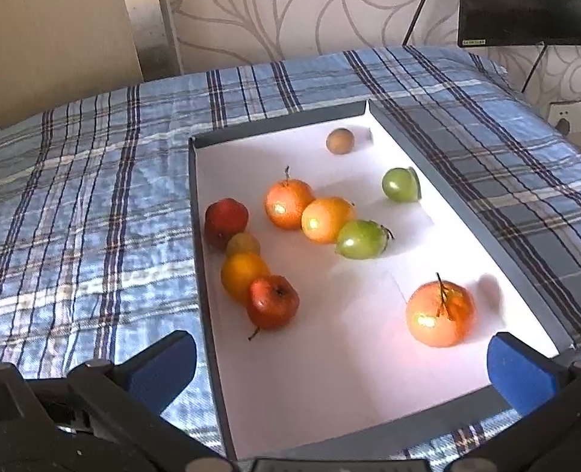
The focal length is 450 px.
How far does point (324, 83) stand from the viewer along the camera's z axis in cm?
54.0

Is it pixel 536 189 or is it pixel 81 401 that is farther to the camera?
pixel 536 189

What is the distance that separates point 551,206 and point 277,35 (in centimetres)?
53.3

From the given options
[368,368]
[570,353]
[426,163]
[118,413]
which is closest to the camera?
[118,413]

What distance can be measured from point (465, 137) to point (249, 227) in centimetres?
23.5

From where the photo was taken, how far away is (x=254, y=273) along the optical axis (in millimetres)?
273

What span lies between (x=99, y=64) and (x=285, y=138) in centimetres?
39.4

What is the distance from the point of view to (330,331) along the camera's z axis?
10.37 inches

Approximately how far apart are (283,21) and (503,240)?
0.54m

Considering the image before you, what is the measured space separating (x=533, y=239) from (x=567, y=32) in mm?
607

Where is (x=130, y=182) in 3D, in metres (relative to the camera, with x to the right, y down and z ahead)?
(-0.161, -0.053, 0.429)

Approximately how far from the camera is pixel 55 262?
35.6cm

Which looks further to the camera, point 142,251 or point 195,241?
point 142,251

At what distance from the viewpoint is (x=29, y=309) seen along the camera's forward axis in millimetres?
319

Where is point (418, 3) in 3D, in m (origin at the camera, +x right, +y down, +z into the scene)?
(0.210, -0.400, 0.673)

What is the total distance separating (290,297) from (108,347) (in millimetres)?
130

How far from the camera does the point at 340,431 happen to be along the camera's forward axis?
0.709 ft

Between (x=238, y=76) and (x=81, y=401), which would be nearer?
(x=81, y=401)

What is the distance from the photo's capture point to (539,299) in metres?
0.22

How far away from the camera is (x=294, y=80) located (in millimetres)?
549

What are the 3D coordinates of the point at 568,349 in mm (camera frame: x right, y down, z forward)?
(137, 58, 189)

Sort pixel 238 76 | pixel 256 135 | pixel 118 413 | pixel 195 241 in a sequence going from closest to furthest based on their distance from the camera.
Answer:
1. pixel 118 413
2. pixel 195 241
3. pixel 256 135
4. pixel 238 76

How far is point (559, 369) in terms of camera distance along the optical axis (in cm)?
8.7
